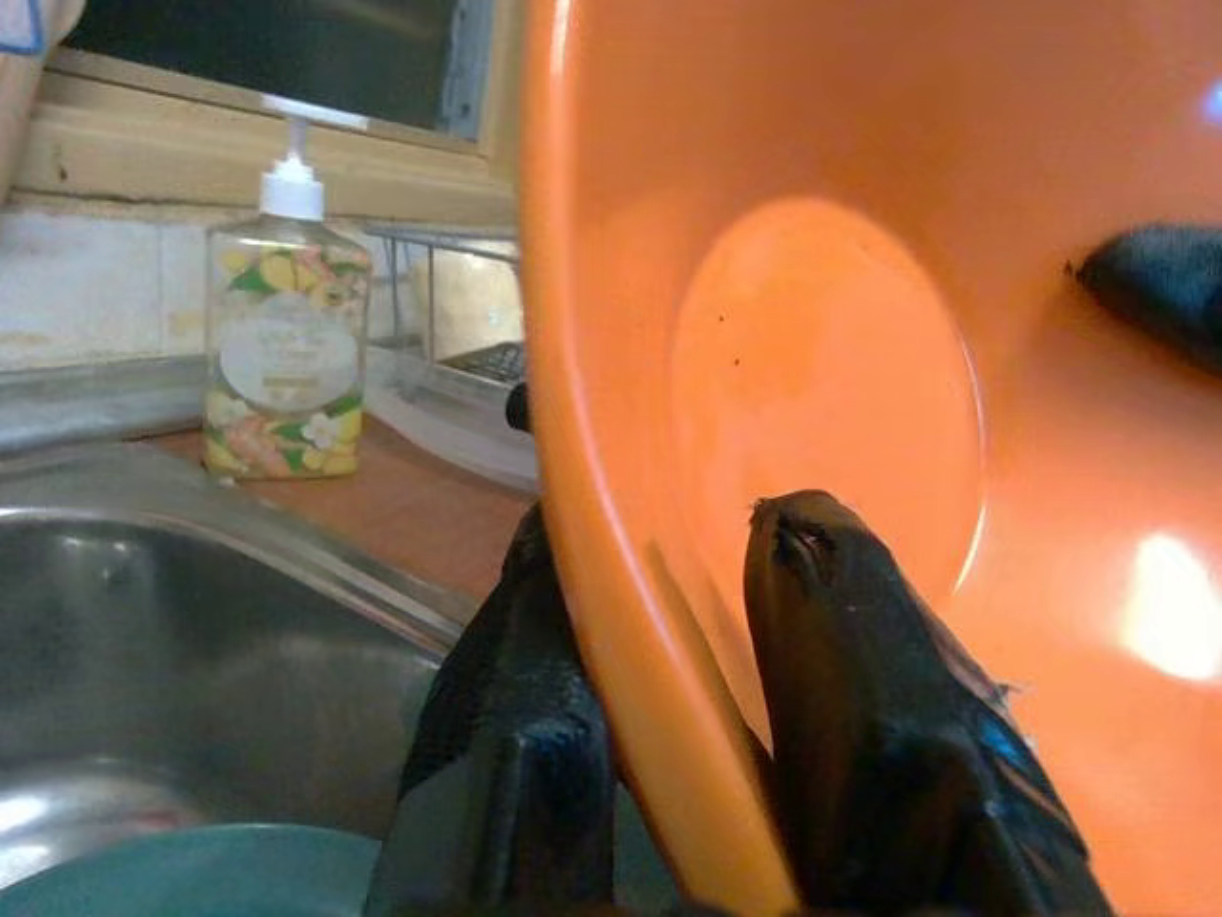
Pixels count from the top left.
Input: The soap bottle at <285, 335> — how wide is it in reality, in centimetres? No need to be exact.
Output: 7 cm
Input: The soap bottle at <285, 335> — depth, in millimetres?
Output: 371 mm
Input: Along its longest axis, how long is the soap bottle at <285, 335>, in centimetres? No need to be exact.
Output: 16 cm
